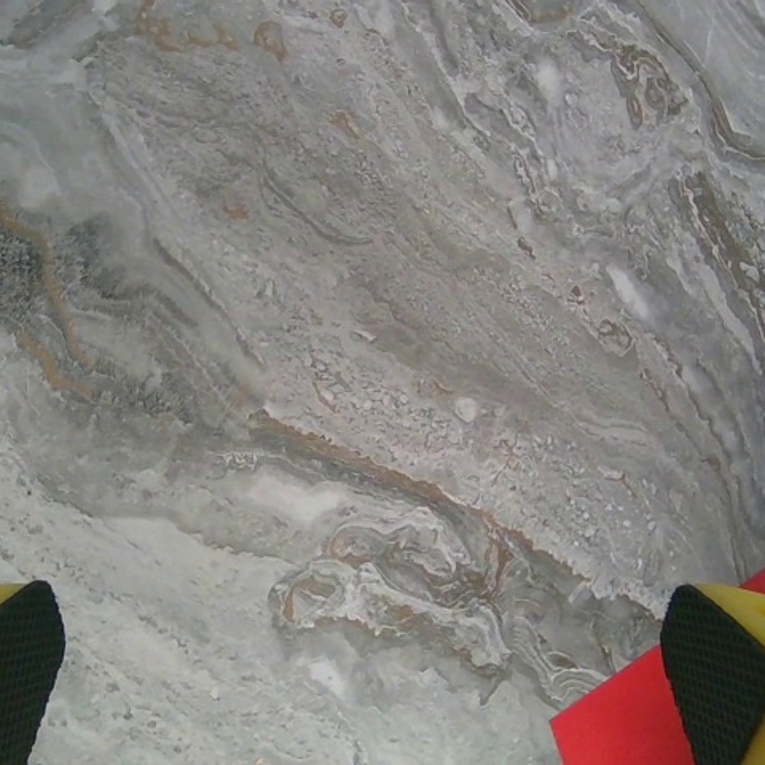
> Question for the scene: gripper goes 200 mm ahead in its facing direction — is the red paper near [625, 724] still beyond it?
No
> What would it take, sideways and vertically, for the arm to point at the red paper? Roughly is fine.
116 mm to the right and 177 mm down should do it.
